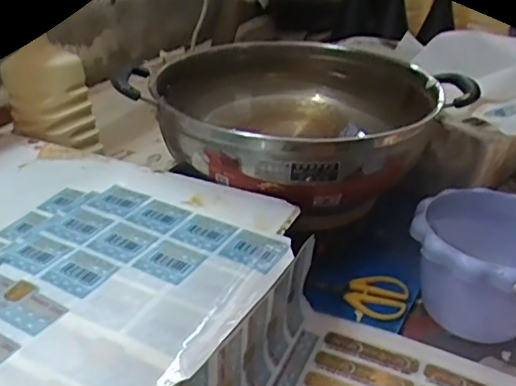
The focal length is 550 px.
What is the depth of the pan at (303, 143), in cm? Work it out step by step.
Edge pixels: (113, 76), (421, 155)
Actual span across the line of sight ~ 36.9 cm
Apparent span = sqrt((421 - 113)**2 + (155 - 76)**2) = 318 px
Depth = focal length * actual span / apparent span = 550 * 36.9 / 318 = 63.8 cm
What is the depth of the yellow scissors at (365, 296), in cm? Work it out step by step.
Edge pixels: (312, 287), (408, 287)
Actual span across the line of sight ~ 10.5 cm
Apparent span = 408 - 312 = 96 px
Depth = focal length * actual span / apparent span = 550 * 10.5 / 96 = 60.2 cm
